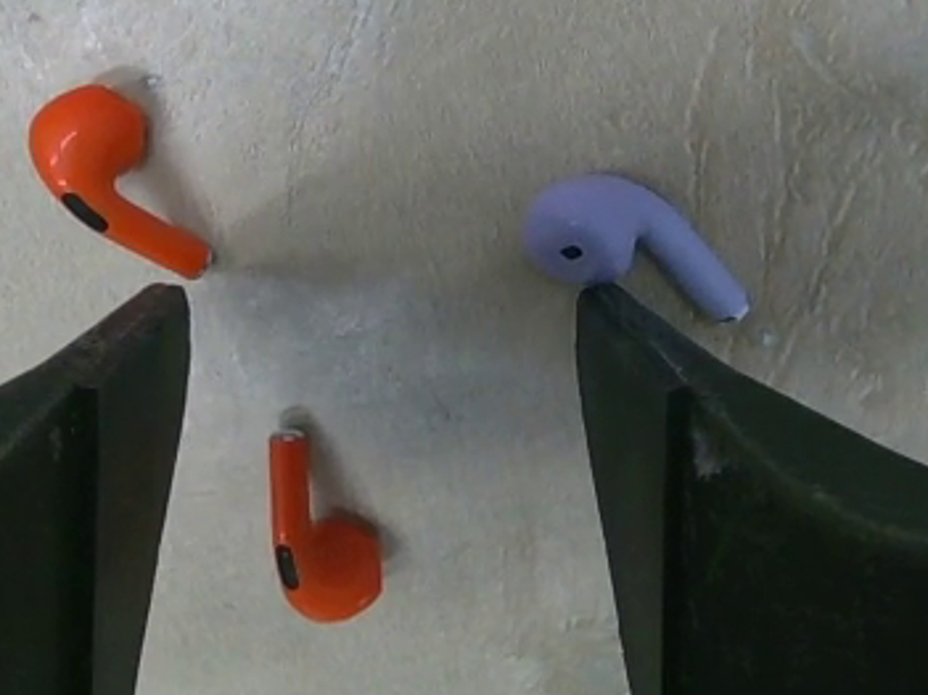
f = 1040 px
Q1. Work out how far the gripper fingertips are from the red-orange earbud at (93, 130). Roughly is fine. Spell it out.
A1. two inches

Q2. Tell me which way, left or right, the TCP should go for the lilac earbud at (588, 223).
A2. right

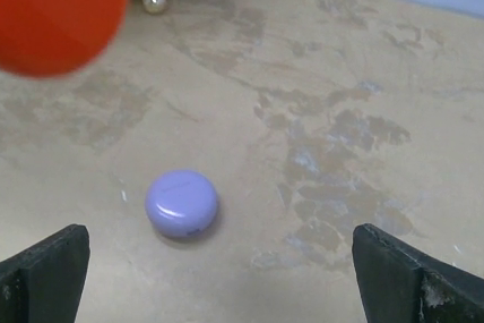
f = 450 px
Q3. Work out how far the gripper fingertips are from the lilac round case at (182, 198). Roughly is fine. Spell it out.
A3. six inches

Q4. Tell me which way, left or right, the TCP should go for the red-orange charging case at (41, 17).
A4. left

